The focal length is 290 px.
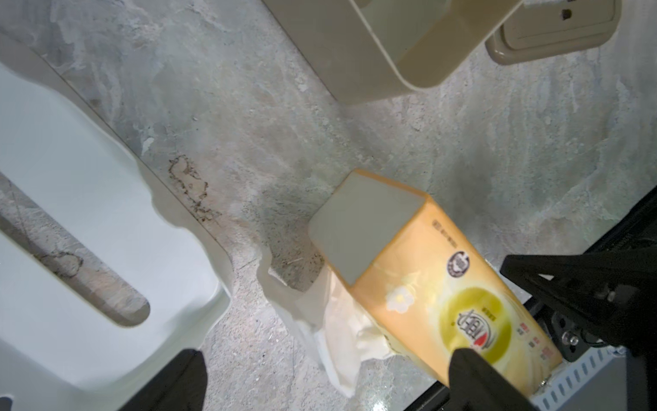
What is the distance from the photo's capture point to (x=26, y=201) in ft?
0.523

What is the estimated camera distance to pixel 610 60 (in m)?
0.246

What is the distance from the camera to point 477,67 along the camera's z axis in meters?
0.215

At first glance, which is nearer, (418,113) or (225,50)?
(225,50)

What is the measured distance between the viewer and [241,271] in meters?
0.200

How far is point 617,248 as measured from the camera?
284mm

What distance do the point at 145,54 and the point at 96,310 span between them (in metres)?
0.145

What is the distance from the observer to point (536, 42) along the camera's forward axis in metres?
0.216

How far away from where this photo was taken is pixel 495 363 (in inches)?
5.78

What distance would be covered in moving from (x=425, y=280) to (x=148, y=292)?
0.167m

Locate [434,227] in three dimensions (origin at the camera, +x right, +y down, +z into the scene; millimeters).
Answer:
(44, 9, 122)

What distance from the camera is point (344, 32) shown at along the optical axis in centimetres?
11.5

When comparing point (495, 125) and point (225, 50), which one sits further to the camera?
point (495, 125)

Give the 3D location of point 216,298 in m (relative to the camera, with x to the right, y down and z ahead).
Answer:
(-0.075, 0.058, 0.194)

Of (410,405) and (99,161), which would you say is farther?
(410,405)

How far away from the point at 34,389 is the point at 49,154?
12.6 centimetres

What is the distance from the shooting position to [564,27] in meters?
0.219

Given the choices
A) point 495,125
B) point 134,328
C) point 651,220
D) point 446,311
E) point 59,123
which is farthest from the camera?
point 651,220

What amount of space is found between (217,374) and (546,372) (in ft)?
0.679

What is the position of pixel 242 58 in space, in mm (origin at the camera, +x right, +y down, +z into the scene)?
(-52, -84, 174)

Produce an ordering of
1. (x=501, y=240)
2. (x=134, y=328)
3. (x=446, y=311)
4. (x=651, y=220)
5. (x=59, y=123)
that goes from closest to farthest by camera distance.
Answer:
(x=446, y=311) → (x=59, y=123) → (x=134, y=328) → (x=501, y=240) → (x=651, y=220)

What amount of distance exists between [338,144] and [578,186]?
0.230 meters

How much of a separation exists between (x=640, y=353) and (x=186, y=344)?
26.7 centimetres
